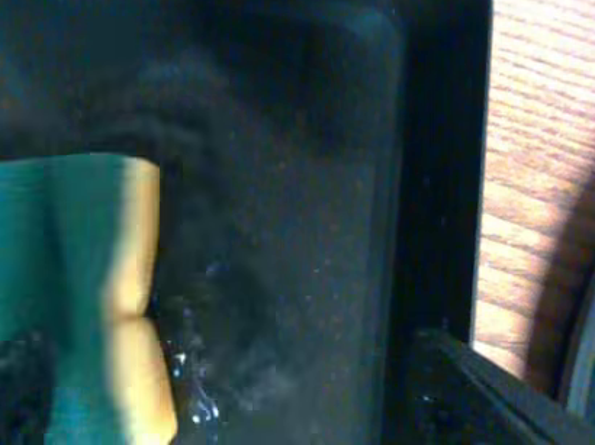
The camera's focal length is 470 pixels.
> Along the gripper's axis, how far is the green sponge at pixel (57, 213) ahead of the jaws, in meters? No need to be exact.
0.04 m or so.
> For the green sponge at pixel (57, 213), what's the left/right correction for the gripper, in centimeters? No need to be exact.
Around 4 cm to the left.
